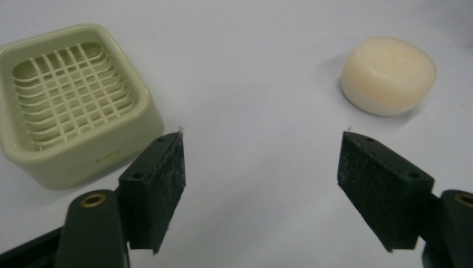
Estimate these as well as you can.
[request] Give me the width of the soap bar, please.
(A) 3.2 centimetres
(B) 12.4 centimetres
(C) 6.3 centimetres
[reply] C
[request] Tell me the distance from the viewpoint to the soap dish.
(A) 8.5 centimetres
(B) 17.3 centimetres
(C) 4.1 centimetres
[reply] B
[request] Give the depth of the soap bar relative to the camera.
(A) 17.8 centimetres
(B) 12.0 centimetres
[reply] A
